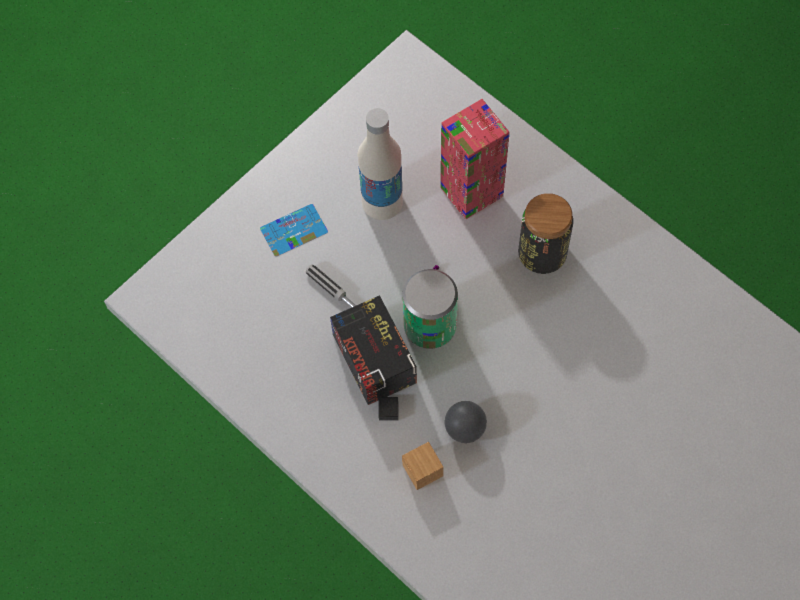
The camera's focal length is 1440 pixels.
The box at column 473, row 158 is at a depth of 194 centimetres.
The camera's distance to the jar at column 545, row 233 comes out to 194 centimetres.
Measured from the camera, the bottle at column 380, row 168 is 196 centimetres away.
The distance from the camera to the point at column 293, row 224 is 209 centimetres.
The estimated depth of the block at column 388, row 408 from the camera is 196 centimetres.
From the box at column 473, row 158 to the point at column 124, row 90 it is 130 centimetres.
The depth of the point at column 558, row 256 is 201 centimetres.
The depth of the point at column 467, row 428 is 191 centimetres.
